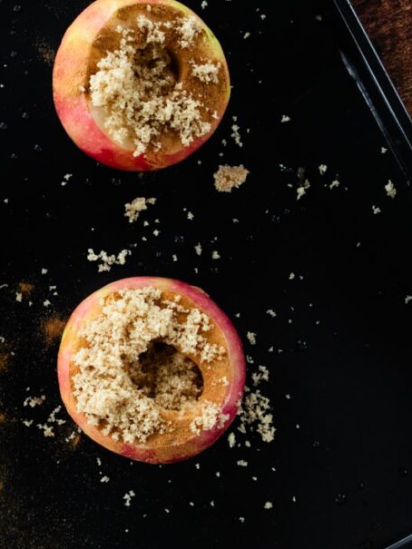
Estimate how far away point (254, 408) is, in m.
0.607
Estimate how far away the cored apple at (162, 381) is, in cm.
57.0
